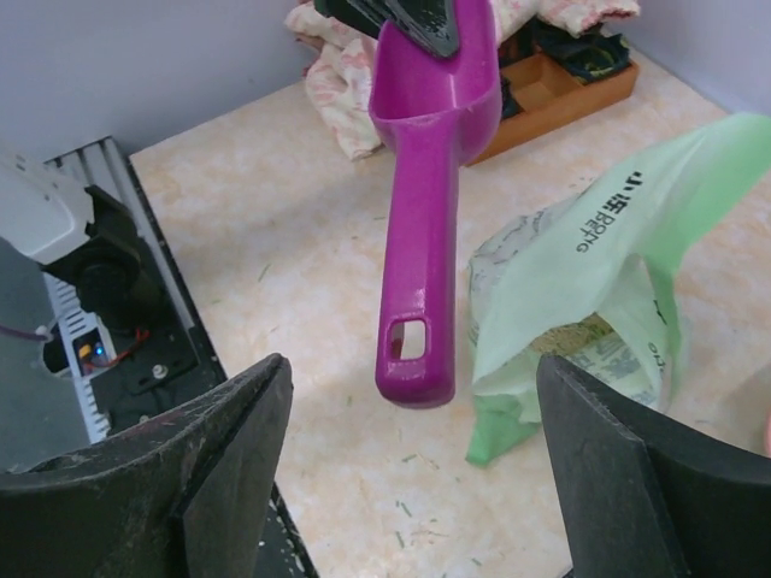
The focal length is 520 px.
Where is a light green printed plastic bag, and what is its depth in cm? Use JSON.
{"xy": [582, 259], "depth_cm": 33.2}
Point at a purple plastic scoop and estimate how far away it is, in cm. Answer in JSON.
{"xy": [436, 96], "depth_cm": 26.5}
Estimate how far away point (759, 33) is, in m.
0.628
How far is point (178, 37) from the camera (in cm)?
68.7
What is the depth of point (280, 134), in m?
0.715
